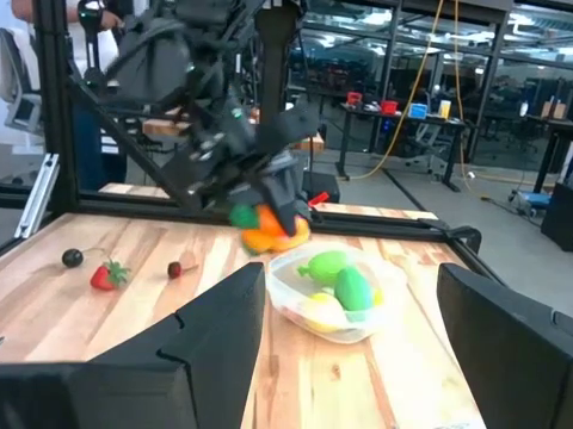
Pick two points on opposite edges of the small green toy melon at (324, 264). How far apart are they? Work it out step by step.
Physical span ≈ 4.8 cm
Endpoints: (314, 280), (333, 251)
Span in pixels = √((333 − 314)² + (280 − 251)²) = 35 px
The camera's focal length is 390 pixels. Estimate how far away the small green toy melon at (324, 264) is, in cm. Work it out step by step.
Depth = focal length × physical span ÷ span in pixels = 390 × 4.8 ÷ 35 = 53.5 cm
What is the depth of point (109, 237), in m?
0.62
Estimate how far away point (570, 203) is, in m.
3.22
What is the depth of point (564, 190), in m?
3.29
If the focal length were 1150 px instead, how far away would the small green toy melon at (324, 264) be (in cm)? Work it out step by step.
Depth = focal length × physical span ÷ span in pixels = 1150 × 4.8 ÷ 35 = 157.7 cm
